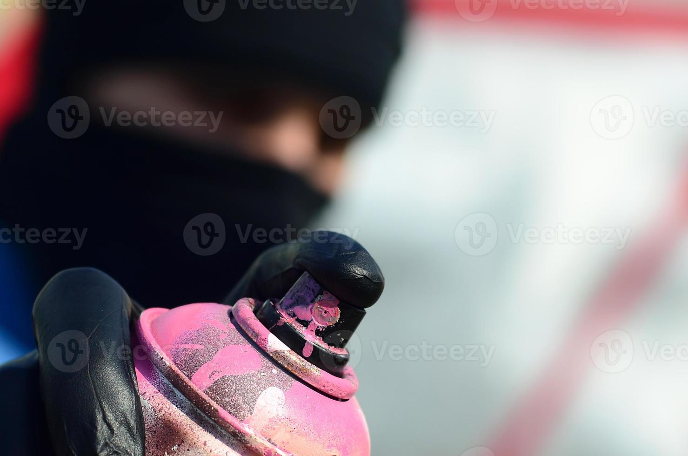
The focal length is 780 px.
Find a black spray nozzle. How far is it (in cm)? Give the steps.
Location: (314, 323)
Edges: (268, 300), (348, 352)
Apparent size = sqrt((348 - 268)^2 + (352 - 300)^2) = 95 px
Actual size: about 2.1 cm
Depth = focal length * actual size / apparent size = 780 * 2.1 / 95 = 17.2 cm
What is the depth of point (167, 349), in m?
0.166
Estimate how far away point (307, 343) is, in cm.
16.8
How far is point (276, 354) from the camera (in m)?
0.166
